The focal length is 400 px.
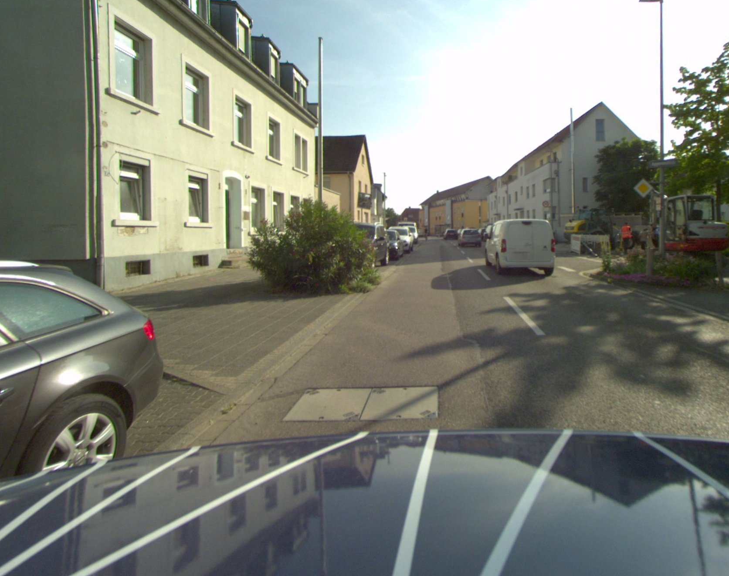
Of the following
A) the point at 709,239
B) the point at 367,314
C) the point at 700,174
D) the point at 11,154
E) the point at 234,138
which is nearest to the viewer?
the point at 367,314

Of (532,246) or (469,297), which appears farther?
(532,246)

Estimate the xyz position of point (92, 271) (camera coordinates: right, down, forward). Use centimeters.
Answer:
(-571, -45, 980)

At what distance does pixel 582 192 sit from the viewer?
3432 cm

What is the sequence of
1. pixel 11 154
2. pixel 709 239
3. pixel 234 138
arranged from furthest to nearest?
pixel 234 138, pixel 709 239, pixel 11 154

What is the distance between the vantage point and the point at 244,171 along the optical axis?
51.9ft

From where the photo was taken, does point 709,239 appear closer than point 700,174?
Yes

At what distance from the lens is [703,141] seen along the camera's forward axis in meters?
16.3

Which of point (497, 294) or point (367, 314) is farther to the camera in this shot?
point (497, 294)

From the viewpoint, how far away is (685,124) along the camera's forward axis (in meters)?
16.3

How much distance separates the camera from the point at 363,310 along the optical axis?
8.57m

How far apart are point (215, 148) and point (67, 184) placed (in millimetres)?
5260

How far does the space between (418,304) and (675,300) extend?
19.9ft

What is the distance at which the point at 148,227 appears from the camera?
444 inches

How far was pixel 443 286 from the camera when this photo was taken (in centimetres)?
1106

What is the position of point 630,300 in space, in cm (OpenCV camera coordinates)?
(642, 37, 872)

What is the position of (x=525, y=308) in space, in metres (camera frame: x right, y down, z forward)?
(3.51, 0.46, 8.23)

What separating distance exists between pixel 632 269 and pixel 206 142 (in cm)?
1384

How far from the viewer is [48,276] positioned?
9860mm

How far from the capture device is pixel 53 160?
941 cm

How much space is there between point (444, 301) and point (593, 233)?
18368 mm

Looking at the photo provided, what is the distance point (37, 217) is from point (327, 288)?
6.19 metres

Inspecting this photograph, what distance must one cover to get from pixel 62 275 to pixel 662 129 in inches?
606
